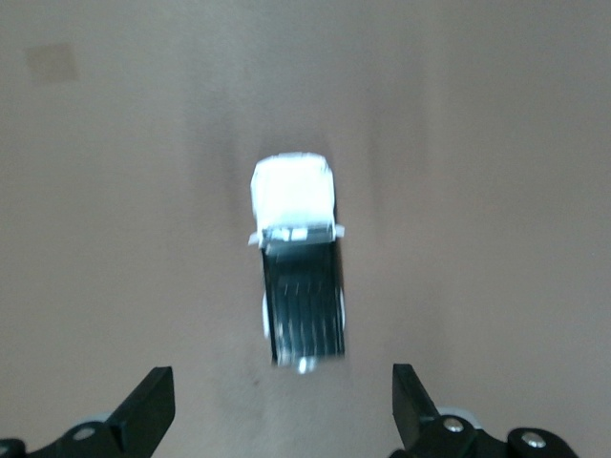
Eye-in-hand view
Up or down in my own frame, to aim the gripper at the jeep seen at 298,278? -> up
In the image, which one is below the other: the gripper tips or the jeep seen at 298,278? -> the gripper tips
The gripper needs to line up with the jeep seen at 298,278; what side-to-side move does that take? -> 0.4 centimetres right
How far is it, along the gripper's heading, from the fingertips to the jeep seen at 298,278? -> 6.3 centimetres
